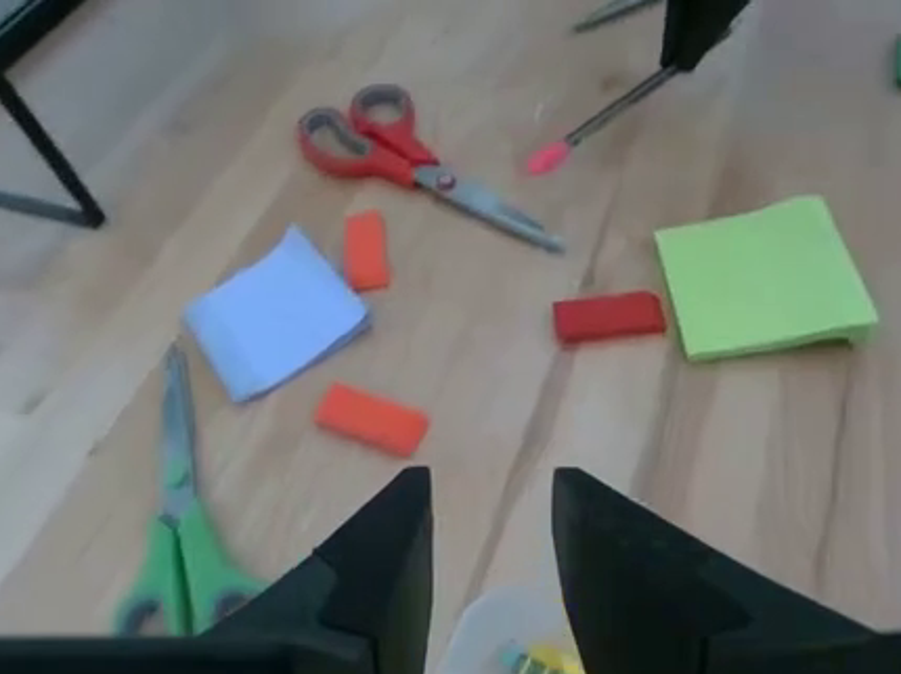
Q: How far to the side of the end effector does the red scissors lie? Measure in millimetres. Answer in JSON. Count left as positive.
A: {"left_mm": 55}
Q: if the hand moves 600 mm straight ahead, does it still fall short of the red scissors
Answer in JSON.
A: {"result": false}
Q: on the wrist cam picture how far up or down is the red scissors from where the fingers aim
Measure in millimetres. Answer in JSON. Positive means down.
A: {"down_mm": -51}
